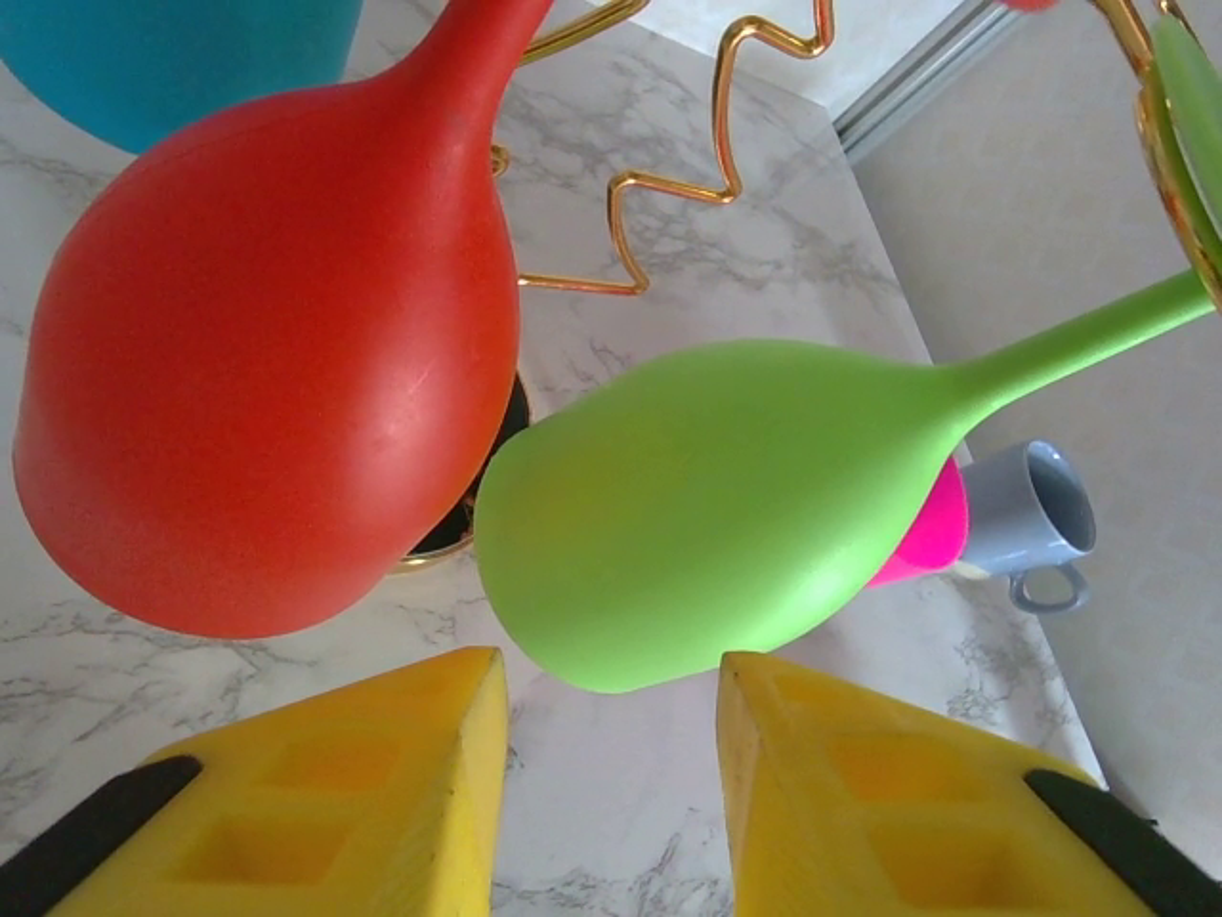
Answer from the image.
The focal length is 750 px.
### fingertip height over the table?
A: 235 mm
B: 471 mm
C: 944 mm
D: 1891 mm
A

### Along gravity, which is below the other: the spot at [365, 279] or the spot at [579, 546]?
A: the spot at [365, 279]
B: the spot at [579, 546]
B

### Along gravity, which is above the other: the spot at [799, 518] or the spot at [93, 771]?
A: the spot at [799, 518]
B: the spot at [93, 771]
A

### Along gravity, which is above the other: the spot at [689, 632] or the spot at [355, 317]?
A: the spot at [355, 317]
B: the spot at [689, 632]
A

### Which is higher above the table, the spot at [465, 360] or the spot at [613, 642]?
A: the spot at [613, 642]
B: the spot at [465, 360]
B

